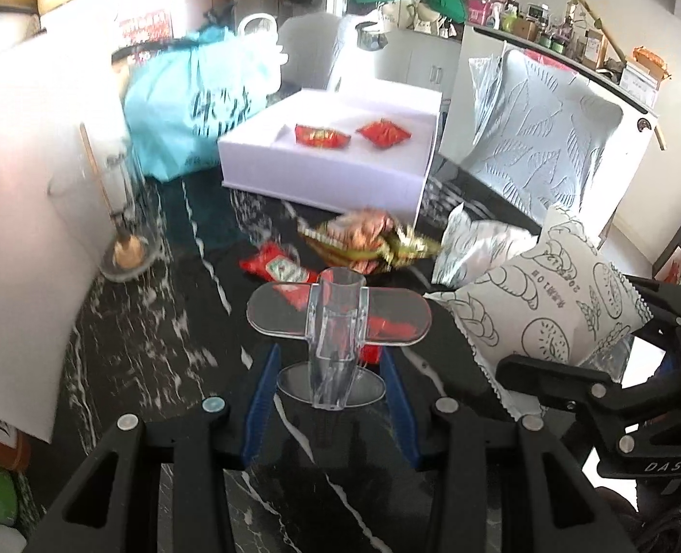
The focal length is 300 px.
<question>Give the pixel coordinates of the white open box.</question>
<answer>x=326, y=175</answer>
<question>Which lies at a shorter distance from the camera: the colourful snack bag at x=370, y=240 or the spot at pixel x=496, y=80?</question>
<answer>the colourful snack bag at x=370, y=240</answer>
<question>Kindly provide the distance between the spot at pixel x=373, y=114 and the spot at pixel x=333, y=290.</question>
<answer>15.4 inches</answer>
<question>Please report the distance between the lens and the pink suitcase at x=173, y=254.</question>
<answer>pink suitcase not found</answer>
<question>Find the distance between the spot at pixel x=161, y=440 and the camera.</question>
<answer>2.4 inches</answer>
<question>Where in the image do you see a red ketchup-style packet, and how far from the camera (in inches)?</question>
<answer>x=279, y=267, 9.4 inches</answer>
